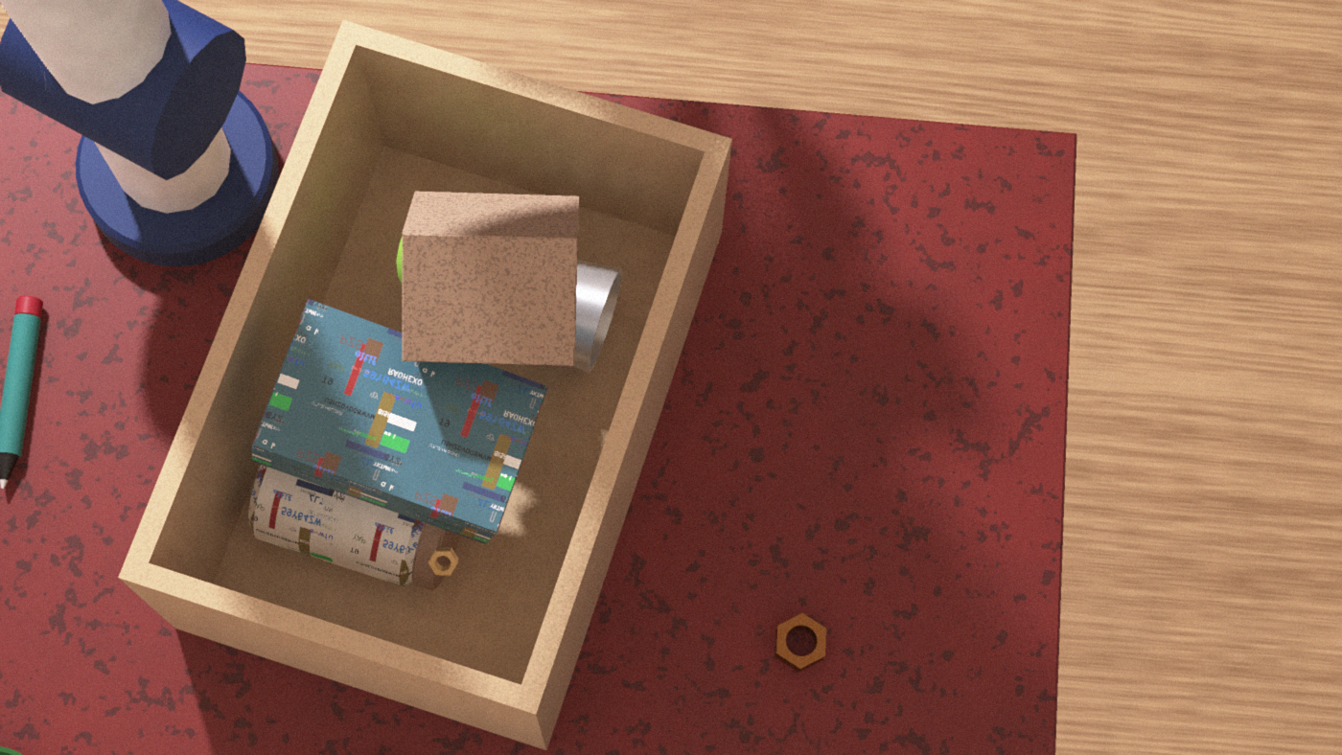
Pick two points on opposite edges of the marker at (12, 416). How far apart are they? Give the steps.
Actual span ≈ 13.3 cm
Opposite edges: (2, 488), (30, 296)
Apparent span = √((30 - 2)² + (488 - 296)²) = 194 px
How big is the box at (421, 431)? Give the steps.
Actual span ≈ 15.7 cm
Opposite edges: (277, 378), (520, 467)
Apparent span = √((520 - 277)² + (467 - 378)²) = 259 px
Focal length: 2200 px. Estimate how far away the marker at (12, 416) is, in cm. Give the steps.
Depth = focal length × actual span / apparent span = 2200 × 13.3 / 194 = 150.8 cm
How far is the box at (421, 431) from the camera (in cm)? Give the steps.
Depth = focal length × actual span / apparent span = 2200 × 15.7 / 259 = 133.4 cm
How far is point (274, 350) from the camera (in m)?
1.436
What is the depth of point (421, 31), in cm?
259.0
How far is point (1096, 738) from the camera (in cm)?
236.7
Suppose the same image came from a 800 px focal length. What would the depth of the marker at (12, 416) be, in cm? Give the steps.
Depth = focal length × actual span / apparent span = 800 × 13.3 / 194 = 54.8 cm
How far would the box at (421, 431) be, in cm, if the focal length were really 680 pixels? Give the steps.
Depth = focal length × actual span / apparent span = 680 × 15.7 / 259 = 41.2 cm
